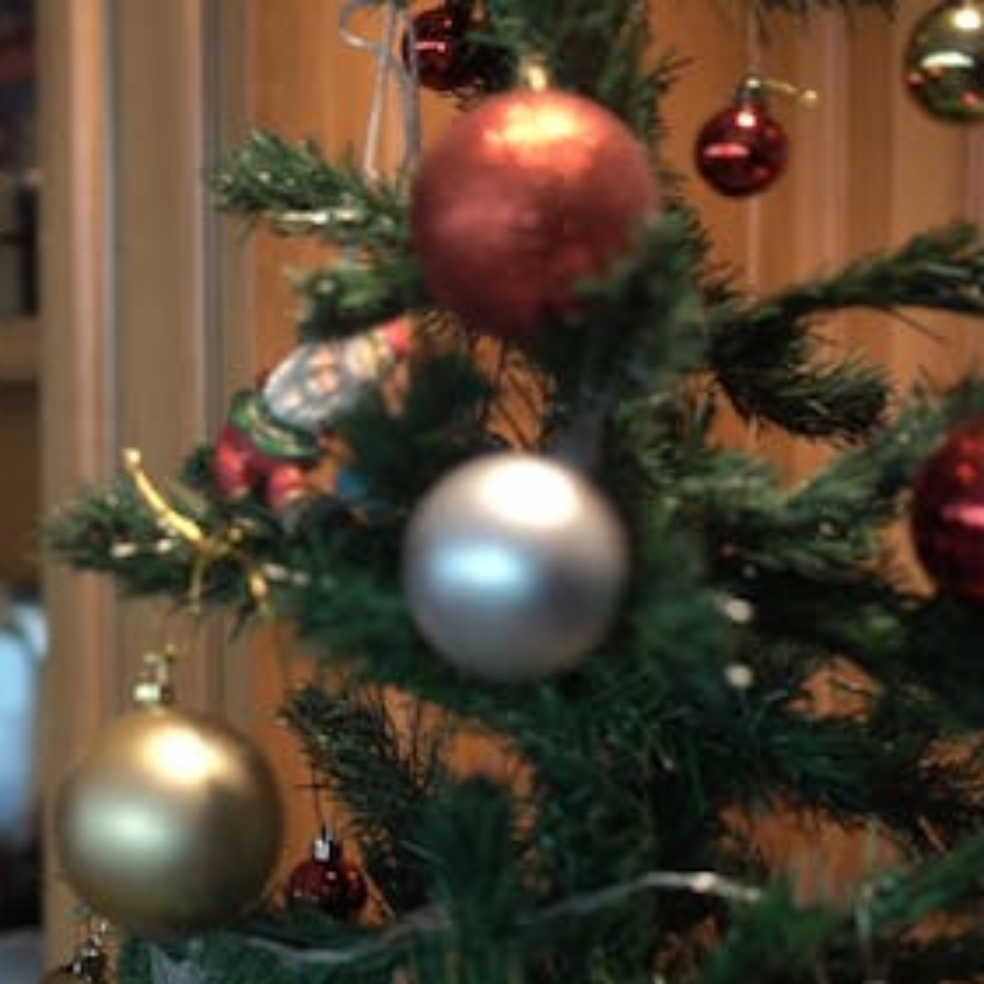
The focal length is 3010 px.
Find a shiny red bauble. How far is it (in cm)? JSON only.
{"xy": [527, 208], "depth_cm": 76.6}
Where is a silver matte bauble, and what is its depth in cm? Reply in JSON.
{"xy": [513, 565], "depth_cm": 72.6}
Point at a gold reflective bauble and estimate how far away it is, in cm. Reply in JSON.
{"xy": [169, 824], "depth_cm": 80.1}
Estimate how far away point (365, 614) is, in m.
0.76
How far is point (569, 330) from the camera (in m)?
0.77
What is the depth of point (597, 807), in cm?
81.9
